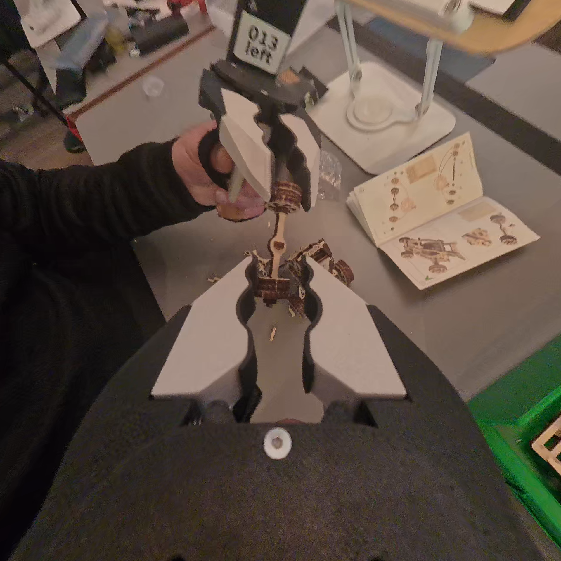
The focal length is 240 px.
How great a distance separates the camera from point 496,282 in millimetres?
294

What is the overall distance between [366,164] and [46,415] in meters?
0.489

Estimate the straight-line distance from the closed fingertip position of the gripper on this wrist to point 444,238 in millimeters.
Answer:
264

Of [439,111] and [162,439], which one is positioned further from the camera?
[439,111]

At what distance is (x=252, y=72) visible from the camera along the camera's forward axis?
204 mm

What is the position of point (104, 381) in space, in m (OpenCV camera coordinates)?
(-0.198, 0.113, 0.264)

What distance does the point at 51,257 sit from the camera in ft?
1.104

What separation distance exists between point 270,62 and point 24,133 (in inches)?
103.93

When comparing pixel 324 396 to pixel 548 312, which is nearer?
pixel 324 396

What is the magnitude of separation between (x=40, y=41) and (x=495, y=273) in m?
1.247

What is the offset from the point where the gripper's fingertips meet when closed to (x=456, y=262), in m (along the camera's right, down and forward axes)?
(0.213, -0.007, 0.133)

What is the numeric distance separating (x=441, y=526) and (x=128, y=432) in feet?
0.210

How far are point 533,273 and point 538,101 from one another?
287 millimetres

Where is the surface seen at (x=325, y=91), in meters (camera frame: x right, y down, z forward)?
(0.080, -0.339, 0.421)

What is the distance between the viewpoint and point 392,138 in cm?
38.2

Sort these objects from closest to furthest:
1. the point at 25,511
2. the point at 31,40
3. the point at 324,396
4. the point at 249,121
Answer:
1. the point at 324,396
2. the point at 249,121
3. the point at 25,511
4. the point at 31,40

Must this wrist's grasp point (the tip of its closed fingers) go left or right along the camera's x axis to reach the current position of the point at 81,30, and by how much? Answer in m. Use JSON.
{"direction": "left", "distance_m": 0.491}

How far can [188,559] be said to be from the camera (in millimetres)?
36

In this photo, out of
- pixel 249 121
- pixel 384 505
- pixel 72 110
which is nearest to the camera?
pixel 384 505

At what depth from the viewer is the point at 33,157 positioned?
166.1 centimetres

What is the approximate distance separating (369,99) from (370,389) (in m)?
0.501

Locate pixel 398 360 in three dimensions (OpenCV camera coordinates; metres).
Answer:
(0.036, 0.024, 0.072)

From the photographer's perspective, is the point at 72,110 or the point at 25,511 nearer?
the point at 25,511

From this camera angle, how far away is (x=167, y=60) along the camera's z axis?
1.845 ft

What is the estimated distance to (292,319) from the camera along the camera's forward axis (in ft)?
1.060

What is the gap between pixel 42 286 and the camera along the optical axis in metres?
0.270

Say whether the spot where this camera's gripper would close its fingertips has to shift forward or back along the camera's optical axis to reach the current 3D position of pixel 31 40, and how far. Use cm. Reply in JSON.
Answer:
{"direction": "forward", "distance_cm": 53.9}
